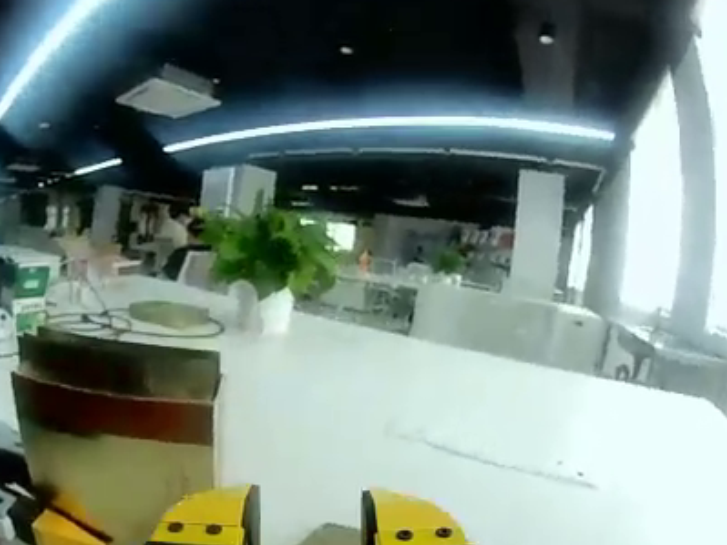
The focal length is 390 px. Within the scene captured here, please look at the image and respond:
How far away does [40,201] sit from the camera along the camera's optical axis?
441.4 cm

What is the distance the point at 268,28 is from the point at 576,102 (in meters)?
3.019

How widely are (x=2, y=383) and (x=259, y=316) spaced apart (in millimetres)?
623

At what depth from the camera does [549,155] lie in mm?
4708

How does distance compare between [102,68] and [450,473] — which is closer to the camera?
[450,473]

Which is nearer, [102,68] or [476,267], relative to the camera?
[102,68]

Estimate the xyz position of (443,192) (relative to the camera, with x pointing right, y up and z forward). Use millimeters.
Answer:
(1264, 1259, 5900)

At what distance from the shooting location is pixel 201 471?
6.48 inches

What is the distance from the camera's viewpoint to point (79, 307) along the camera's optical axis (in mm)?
867

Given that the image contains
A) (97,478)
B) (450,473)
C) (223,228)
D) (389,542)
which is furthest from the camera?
(223,228)

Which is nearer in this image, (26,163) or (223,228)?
(223,228)

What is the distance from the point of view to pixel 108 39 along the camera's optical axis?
2.441 metres

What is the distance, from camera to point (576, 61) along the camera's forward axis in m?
2.610

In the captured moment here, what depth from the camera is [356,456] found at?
40.6 cm

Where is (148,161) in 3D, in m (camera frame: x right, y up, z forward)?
(-3.266, 1.804, 5.167)

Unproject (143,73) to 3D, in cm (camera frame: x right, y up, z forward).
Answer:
(-217.7, 211.6, 312.7)

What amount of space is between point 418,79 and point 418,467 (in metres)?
3.713

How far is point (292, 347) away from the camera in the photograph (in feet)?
2.760

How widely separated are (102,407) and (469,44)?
342.4 cm

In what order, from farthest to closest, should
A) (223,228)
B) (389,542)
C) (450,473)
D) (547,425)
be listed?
(223,228) → (547,425) → (450,473) → (389,542)

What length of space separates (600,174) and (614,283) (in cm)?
203.1

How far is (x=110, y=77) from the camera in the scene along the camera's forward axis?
10.024ft

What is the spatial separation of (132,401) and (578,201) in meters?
6.180
